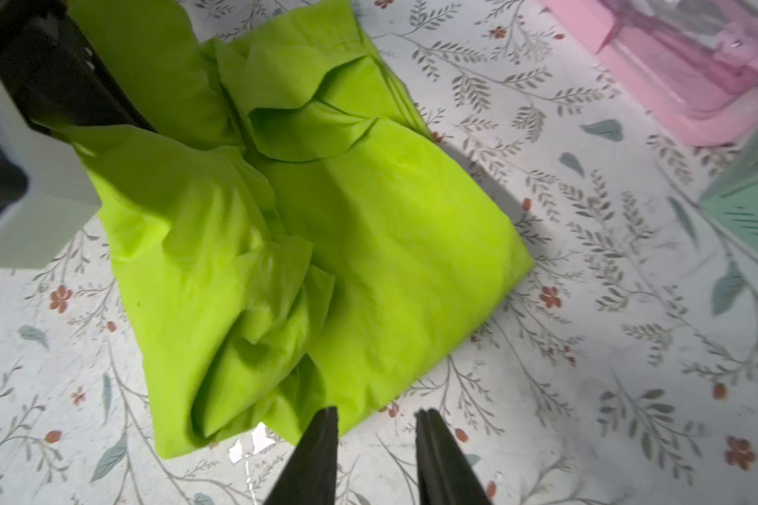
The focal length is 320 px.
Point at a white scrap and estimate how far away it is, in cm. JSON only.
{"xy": [258, 441], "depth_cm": 21.1}
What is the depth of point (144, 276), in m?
0.144
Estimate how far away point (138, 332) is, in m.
0.149
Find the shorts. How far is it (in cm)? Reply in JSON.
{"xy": [356, 235], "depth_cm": 23.2}
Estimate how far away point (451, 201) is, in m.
0.228
